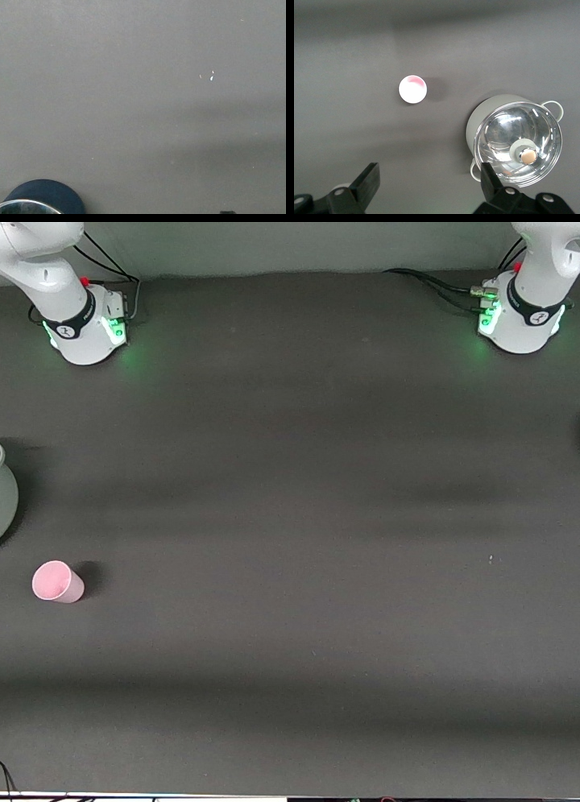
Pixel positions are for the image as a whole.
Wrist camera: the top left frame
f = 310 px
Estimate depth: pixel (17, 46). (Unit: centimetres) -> 52.6 cm, roughly.
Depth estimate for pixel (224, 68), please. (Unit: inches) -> It's 20.6 in away.
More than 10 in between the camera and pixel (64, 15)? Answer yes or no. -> Yes
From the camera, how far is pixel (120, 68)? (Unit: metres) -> It's roughly 0.529 m from the lens.
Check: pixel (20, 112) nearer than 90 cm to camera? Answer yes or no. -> Yes
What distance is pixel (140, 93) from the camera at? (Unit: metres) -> Depth: 0.538 m.
